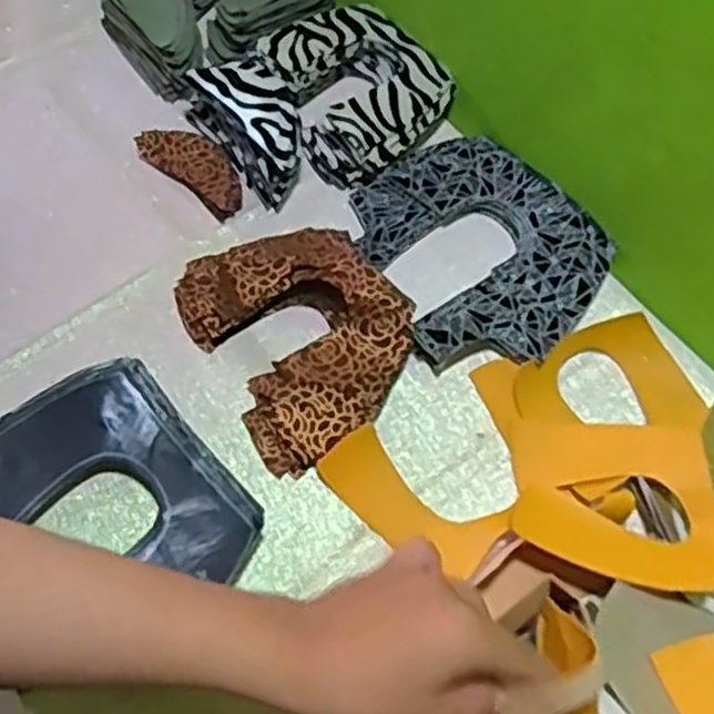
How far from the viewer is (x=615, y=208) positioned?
686mm

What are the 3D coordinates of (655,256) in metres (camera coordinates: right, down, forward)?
(0.229, -0.081, 0.676)

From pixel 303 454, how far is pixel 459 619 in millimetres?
219

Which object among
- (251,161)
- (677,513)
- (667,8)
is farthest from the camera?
(251,161)

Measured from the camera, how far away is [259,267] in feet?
2.069

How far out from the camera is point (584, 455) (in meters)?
0.626

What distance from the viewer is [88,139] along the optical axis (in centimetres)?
70.6

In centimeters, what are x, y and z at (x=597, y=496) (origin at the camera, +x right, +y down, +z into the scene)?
(15.9, 9.0, 61.2)

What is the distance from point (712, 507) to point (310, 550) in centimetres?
26.1

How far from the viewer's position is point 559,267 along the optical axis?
67.8 centimetres

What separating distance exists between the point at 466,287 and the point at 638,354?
0.446 ft

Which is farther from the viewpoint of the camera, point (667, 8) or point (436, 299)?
point (436, 299)

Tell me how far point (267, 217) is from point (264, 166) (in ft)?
0.166

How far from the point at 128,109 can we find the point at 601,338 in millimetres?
448

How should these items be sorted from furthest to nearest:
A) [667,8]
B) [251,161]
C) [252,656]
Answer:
[251,161] > [667,8] > [252,656]

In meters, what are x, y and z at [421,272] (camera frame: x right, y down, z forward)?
(0.051, -0.071, 0.684)

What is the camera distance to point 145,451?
56.8cm

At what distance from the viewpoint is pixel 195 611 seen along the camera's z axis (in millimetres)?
370

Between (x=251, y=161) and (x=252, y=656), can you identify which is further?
(x=251, y=161)

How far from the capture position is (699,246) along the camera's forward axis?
0.637m

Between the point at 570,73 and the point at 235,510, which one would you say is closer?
the point at 235,510

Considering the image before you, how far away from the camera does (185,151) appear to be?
692 mm

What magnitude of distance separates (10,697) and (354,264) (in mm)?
364
